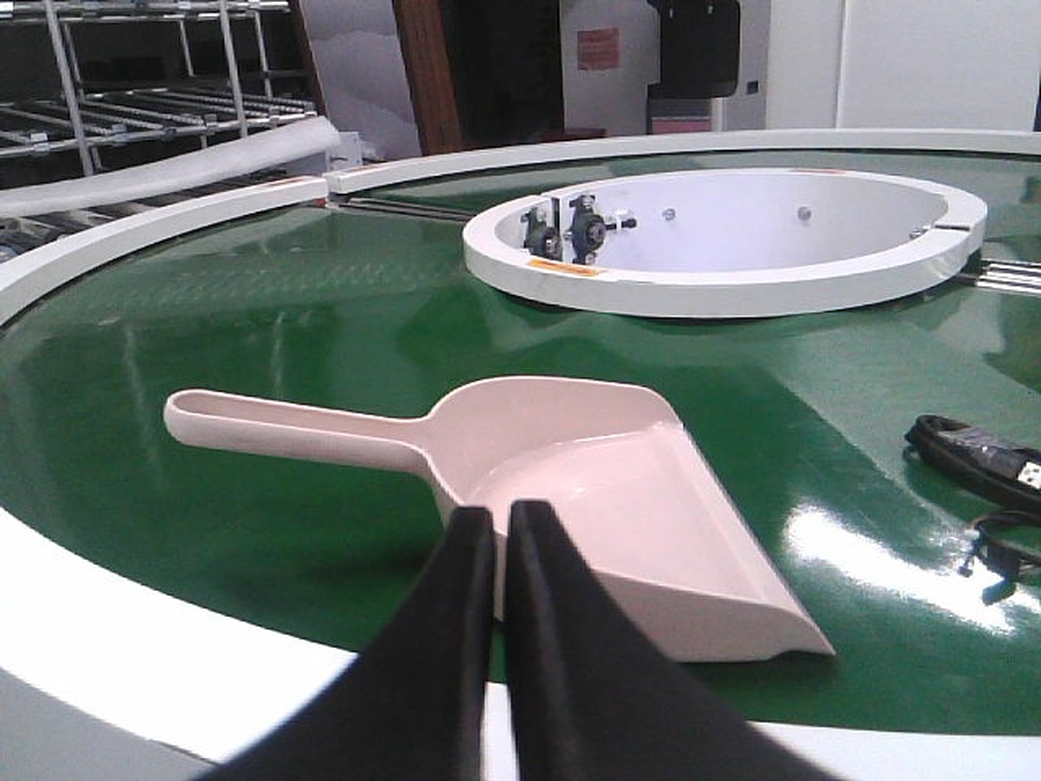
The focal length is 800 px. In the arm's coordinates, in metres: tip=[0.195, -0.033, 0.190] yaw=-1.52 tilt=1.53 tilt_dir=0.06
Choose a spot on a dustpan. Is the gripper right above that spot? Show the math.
Dustpan: pixel (570, 490)
Spot straight below the gripper: below the picture
Offset right in the picture ≈ 0.029 m
Offset up in the picture ≈ 0.285 m
Picture right, in the arm's axes = (cos(yaw), sin(yaw)) = (cos(-1.52), sin(-1.52)) = (0.051, -0.999)
Picture up, in the arm's axes = (-sin(yaw), cos(yaw)) = (0.999, 0.051)
Move = offset right · picture right + offset up · picture up = 0.029 · (0.051, -0.999) + 0.285 · (0.999, 0.051) = (0.286, -0.014) m
New position = tip + move = (0.195, -0.033) + (0.286, -0.014) = (0.481, -0.047) m
Length of the move = √(0.286² + (-0.014)²) = 0.286 m
Lined up (within 0.02 m)? 0.286 ≥ 0.02, so no
